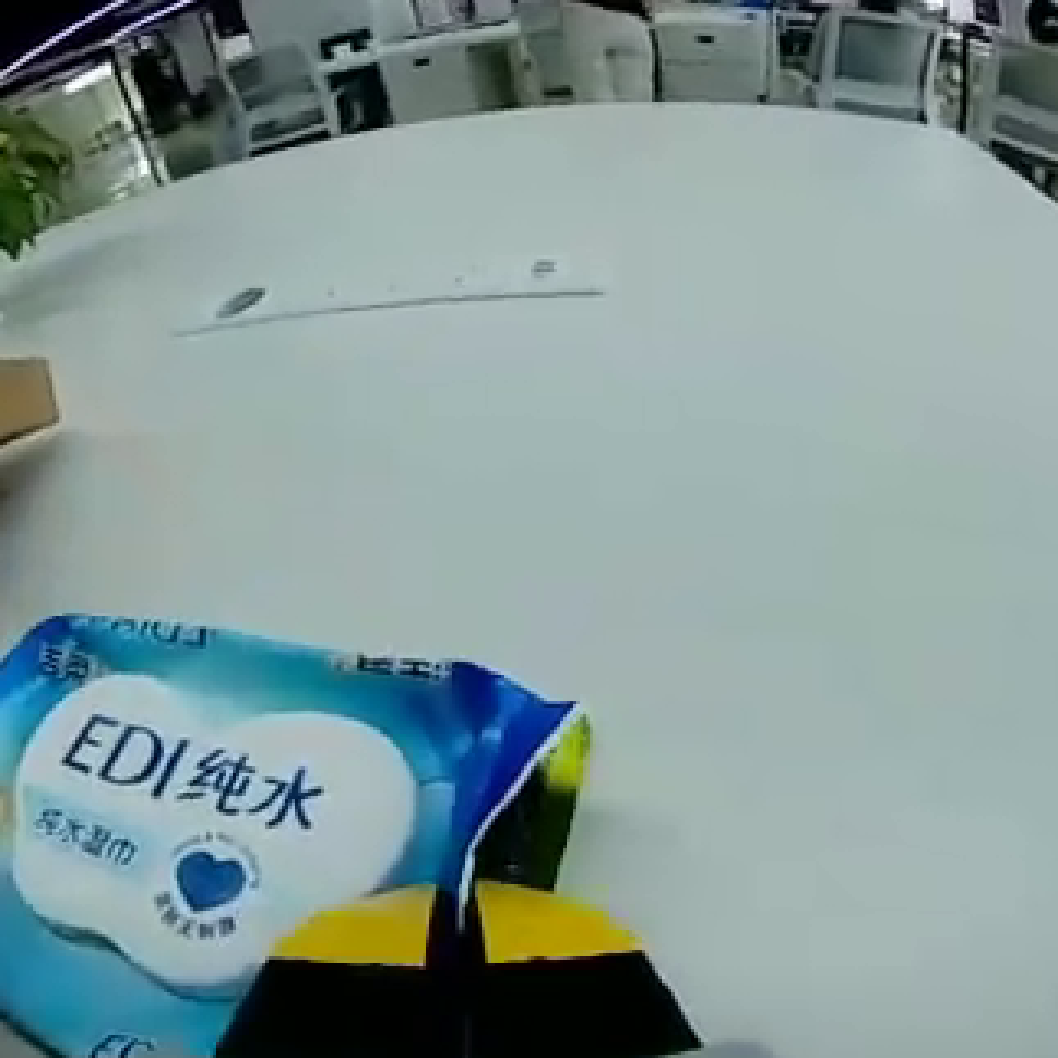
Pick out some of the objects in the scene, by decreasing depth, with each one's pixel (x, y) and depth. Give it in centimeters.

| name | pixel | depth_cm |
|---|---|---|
| white office chair | [276, 103] | 253.9 |
| white cabinet | [420, 83] | 237.2 |
| white cabinet | [705, 54] | 189.7 |

